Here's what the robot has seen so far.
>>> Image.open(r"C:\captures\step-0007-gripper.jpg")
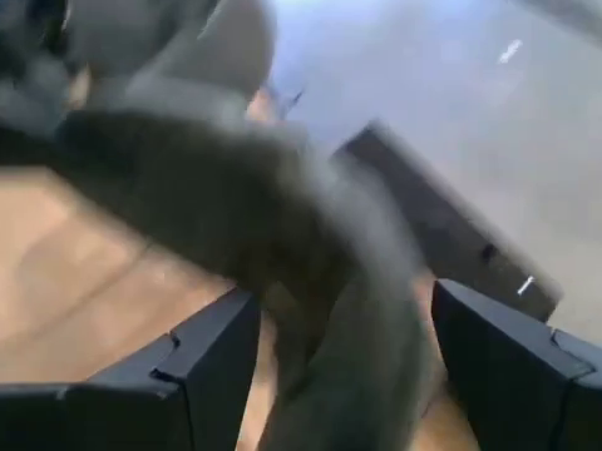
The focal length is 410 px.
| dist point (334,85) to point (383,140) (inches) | 34.1 |
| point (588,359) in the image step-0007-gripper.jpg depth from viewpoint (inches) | 2.5 |
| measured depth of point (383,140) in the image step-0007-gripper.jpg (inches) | 30.9 |
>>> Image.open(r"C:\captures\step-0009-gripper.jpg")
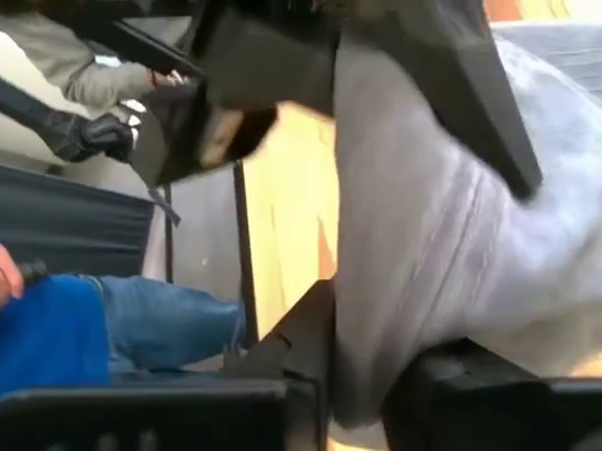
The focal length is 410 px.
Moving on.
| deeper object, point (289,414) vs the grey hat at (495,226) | grey hat at (495,226) |
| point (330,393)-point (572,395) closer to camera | point (572,395) |
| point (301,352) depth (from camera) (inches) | 2.6 |
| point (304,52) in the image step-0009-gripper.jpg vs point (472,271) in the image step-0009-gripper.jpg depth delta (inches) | 1.1 |
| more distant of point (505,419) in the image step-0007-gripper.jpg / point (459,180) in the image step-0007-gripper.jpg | point (459,180) in the image step-0007-gripper.jpg |
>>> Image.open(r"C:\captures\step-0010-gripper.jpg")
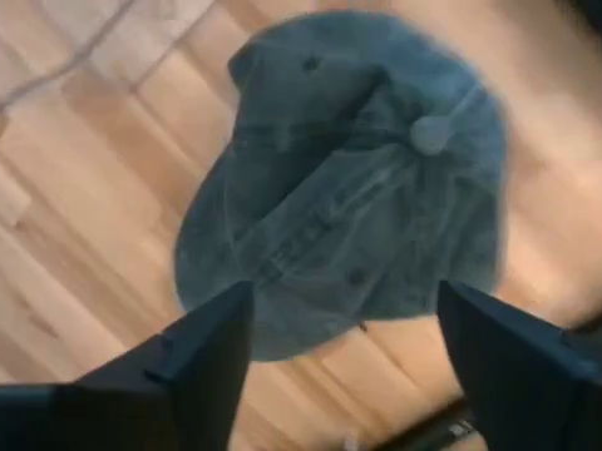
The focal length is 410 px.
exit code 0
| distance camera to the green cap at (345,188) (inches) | 7.2 |
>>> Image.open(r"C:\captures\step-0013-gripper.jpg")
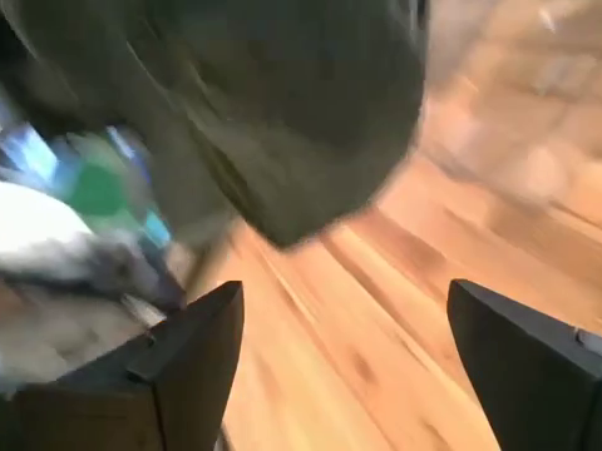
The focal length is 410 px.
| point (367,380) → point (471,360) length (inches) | 14.6 |
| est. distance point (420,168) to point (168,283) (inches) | 23.5 |
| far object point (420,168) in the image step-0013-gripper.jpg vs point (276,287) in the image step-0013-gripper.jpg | point (276,287) in the image step-0013-gripper.jpg |
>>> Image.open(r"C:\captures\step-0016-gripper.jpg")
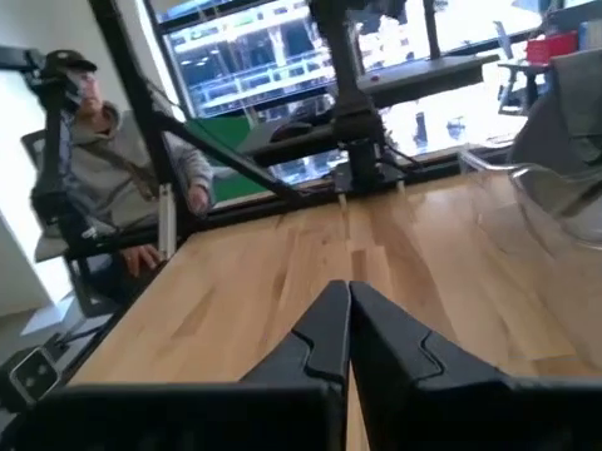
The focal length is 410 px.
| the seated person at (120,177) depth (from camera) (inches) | 64.0 |
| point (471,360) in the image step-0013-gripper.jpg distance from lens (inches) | 3.7 |
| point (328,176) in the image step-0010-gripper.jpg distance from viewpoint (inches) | 7.4 |
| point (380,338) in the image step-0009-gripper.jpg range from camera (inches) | 2.9 |
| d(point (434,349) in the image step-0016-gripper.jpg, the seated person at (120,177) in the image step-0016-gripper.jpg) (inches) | 68.3 |
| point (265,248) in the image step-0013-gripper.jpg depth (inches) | 26.7 |
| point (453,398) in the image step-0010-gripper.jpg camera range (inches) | 12.3 |
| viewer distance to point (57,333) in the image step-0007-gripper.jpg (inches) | 13.7 |
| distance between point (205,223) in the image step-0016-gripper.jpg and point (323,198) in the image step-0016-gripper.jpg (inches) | 9.4 |
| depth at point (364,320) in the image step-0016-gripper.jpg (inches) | 3.3 |
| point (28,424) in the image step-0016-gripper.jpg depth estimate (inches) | 1.4 |
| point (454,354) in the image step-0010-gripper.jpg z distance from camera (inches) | 3.7 |
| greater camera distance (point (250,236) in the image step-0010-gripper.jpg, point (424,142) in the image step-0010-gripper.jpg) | point (250,236) in the image step-0010-gripper.jpg |
